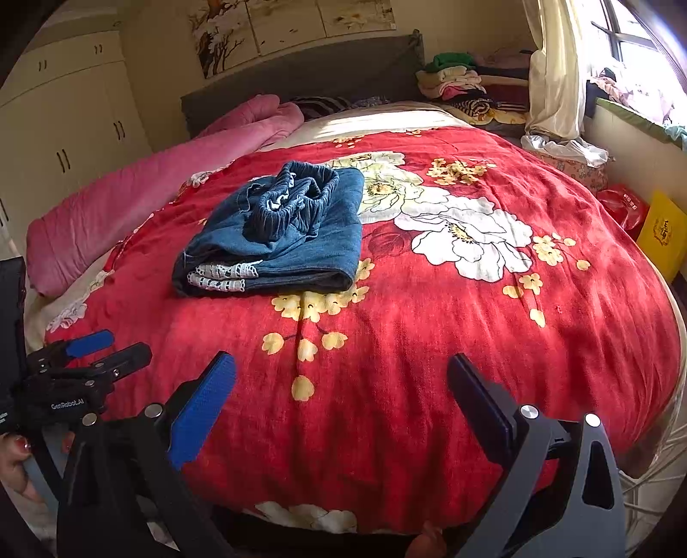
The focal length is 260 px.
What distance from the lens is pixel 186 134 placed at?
2074 mm

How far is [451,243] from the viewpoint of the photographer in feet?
0.752

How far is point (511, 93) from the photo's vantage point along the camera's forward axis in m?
1.082

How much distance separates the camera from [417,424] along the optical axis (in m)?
0.131

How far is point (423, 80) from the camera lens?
1.446 meters

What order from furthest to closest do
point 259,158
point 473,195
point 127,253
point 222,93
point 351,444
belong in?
point 222,93
point 259,158
point 127,253
point 473,195
point 351,444

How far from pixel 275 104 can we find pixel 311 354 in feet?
5.561

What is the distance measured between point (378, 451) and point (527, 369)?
0.350 feet

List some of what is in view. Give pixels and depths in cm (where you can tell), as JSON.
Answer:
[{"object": "red blanket", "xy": [430, 343], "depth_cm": 16.0}, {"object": "grey padded headboard", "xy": [308, 77], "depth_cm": 160.0}, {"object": "pale curtain", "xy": [554, 64]}]

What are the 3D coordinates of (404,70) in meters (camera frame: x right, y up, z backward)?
(0.485, 1.631, -1.503)

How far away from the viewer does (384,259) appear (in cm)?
22.6

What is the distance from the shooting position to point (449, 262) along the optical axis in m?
0.212

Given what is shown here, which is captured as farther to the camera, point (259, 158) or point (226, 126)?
point (226, 126)

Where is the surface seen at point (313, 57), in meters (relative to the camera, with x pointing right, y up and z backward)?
(-0.223, 1.787, -1.517)

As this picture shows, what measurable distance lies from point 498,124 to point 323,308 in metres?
1.684

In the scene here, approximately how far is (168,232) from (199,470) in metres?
0.427

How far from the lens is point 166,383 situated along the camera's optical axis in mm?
179

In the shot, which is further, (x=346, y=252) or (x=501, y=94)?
(x=501, y=94)
